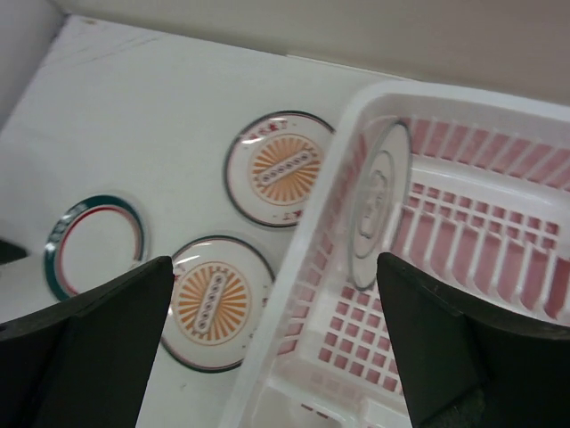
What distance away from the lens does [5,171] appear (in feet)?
2.051

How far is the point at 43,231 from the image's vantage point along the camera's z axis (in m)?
0.572

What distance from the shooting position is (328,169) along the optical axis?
34.4 cm

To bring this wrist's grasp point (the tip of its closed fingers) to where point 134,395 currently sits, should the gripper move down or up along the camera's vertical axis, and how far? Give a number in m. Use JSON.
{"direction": "down", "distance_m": 0.037}

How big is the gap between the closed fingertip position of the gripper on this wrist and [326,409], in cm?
23.8

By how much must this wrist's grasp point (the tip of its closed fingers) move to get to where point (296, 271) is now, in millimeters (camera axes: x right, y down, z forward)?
(14, 31, 175)

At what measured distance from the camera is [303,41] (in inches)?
21.20

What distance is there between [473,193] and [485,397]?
0.425 m

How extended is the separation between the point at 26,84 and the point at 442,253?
83.5cm

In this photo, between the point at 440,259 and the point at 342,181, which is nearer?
the point at 342,181

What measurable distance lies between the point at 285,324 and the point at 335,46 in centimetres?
41.2

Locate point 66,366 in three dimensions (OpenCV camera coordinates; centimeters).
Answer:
(-4.9, 3.3, 7.8)

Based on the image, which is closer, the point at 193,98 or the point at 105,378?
the point at 105,378

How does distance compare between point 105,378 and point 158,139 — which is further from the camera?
point 158,139

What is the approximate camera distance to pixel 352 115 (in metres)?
0.355

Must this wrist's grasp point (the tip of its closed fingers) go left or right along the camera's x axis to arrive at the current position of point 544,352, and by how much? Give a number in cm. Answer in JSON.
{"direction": "right", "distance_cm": 4.3}

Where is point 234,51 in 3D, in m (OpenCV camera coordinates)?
(-0.088, -0.281, 0.595)

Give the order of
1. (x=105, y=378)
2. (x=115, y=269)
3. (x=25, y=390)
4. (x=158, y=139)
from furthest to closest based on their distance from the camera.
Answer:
1. (x=158, y=139)
2. (x=115, y=269)
3. (x=105, y=378)
4. (x=25, y=390)

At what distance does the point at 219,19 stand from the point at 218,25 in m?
0.016

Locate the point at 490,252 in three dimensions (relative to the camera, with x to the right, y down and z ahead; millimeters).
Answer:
(243, 43, 417)

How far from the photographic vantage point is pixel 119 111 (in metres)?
0.609

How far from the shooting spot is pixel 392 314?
0.417ft

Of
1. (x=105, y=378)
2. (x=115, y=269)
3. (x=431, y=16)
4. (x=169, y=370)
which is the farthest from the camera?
(x=115, y=269)

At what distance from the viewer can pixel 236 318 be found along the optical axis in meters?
0.469

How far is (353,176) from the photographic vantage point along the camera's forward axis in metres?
0.400

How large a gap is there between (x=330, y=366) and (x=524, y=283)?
243 mm

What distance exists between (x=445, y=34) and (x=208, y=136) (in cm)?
35.8
